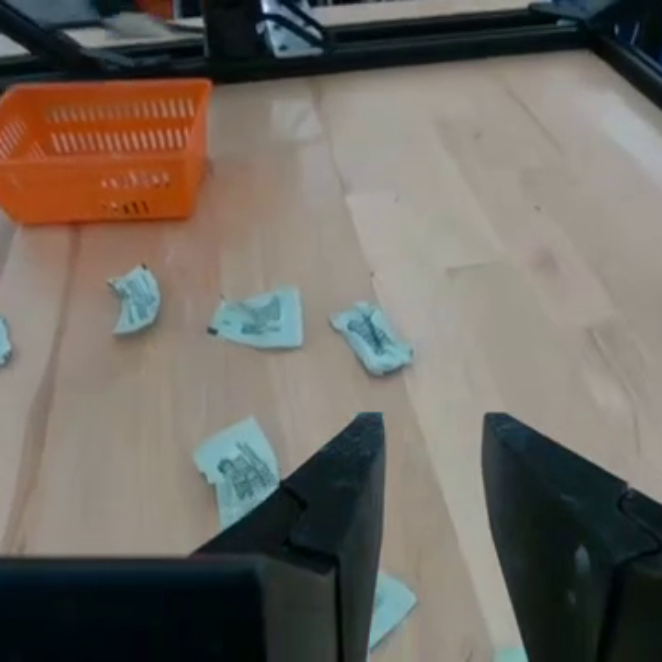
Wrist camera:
* **closer: the pale green paper packet at (262, 320) or the orange tray at (109, 125):** pale green paper packet
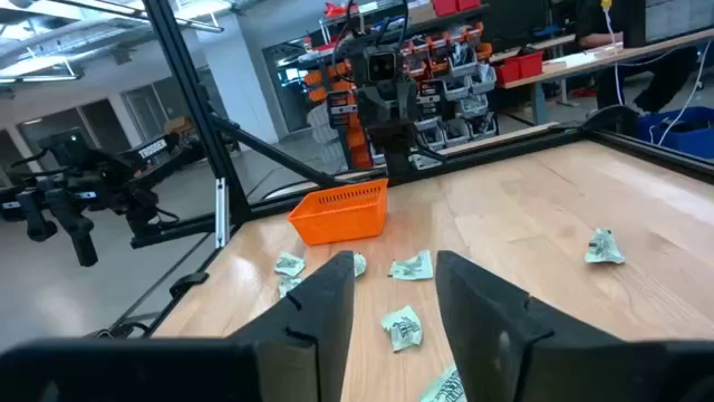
* **closer: the pale green paper packet at (399, 323) or the orange tray at (338, 213):** pale green paper packet
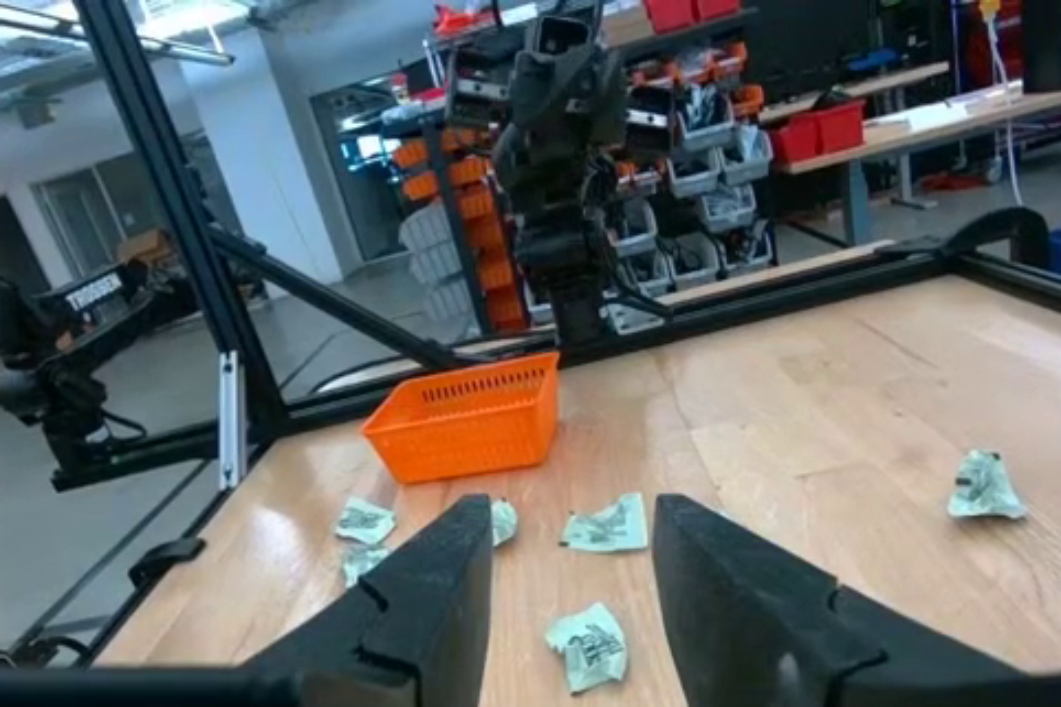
* **closer: the orange tray at (465, 421) or the pale green paper packet at (582, 635):** pale green paper packet
